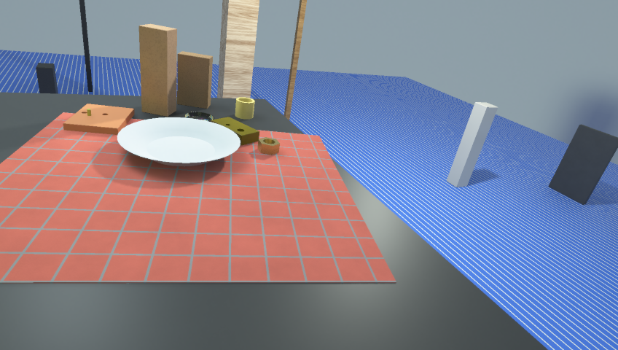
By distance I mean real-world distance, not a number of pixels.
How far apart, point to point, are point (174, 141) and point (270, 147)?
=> 6.0 inches.
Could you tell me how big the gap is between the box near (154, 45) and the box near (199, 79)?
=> 1.5 inches.
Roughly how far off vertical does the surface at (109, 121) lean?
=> 90 deg.
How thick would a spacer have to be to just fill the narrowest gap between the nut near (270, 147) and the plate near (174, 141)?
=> 1.4 inches.
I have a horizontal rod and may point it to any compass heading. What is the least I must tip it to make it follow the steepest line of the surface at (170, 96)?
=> 90 deg.
